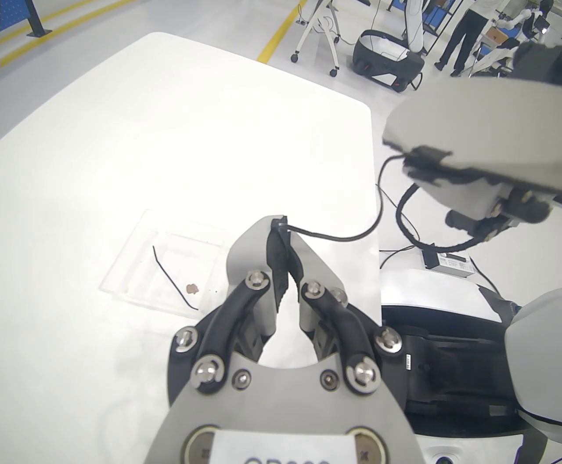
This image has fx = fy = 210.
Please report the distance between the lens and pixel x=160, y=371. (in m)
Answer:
0.195 m
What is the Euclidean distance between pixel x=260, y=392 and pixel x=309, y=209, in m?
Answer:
0.290 m
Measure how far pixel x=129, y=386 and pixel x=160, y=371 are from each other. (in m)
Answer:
0.027 m
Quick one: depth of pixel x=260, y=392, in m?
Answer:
0.062 m
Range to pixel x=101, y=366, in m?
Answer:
0.184 m
